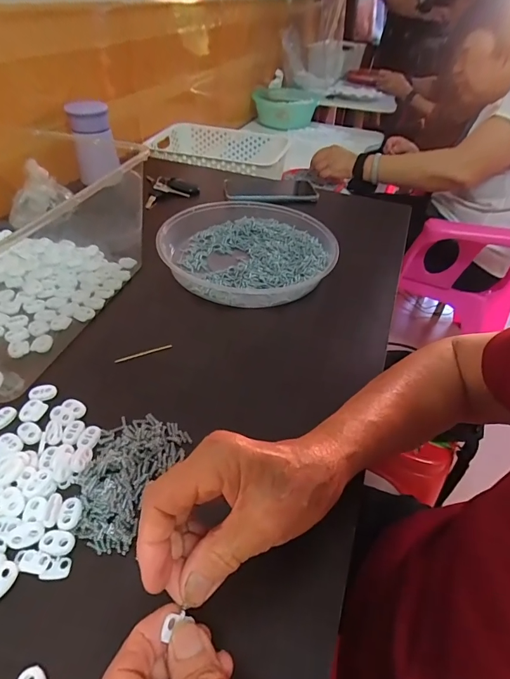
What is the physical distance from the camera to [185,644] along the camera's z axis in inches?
7.32

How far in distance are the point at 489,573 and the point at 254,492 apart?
15.1 cm

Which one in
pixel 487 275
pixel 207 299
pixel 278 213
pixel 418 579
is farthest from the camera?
pixel 487 275

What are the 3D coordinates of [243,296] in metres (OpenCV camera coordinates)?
(-0.014, -0.051, 0.461)

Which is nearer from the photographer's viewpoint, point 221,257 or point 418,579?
point 418,579

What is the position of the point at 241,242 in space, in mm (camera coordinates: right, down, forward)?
(-20, -142, 571)

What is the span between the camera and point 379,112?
158.4 cm

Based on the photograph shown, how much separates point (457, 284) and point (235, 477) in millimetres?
1107

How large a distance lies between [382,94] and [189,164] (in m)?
1.242

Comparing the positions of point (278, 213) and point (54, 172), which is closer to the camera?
point (278, 213)

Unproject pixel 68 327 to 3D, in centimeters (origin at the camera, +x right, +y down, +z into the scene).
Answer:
(-20.1, -1.3, 42.1)

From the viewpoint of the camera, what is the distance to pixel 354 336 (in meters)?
0.464

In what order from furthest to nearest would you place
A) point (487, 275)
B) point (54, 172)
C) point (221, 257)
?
point (487, 275) > point (54, 172) > point (221, 257)

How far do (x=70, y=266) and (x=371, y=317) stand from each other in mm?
383

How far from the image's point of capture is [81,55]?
763mm

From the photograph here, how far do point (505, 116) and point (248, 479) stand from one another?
1.052 metres

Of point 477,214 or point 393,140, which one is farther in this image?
point 393,140

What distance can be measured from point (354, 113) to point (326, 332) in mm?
1431

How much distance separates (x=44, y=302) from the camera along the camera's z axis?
17.67 inches

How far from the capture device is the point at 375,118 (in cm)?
167.0

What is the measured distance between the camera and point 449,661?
229mm

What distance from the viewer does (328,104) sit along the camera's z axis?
1.510 m

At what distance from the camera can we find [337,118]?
1613mm
